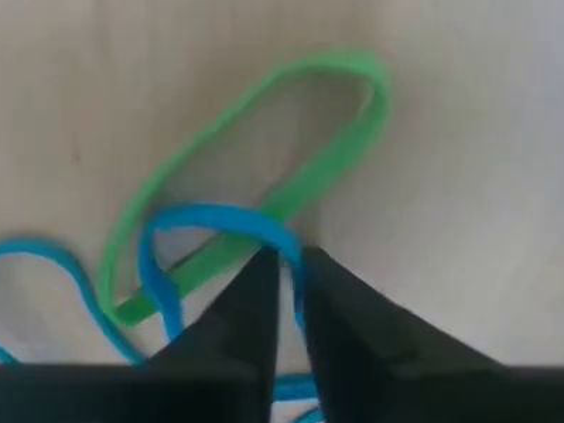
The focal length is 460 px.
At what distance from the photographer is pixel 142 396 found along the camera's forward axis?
0.032 meters

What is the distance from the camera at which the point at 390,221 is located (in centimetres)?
8.2

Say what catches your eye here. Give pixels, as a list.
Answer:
- blue band (184, 239)
- green band (253, 163)

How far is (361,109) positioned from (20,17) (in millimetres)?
53

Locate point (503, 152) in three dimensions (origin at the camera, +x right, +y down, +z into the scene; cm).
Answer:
(3.5, -1.0, 7.7)

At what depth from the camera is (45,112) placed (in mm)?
67

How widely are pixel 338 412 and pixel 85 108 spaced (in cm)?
6.6

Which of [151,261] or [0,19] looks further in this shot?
[151,261]

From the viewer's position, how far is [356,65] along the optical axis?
0.067m

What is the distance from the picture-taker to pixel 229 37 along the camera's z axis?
0.064 meters

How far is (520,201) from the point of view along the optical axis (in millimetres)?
82

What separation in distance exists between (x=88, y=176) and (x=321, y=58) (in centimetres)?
4.2

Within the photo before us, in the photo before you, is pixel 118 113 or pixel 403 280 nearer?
pixel 118 113

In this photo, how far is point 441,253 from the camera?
8.7cm

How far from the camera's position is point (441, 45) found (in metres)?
0.071

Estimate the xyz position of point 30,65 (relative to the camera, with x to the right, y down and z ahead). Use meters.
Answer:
(-0.037, -0.021, 0.063)

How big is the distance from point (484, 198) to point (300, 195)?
0.031 m
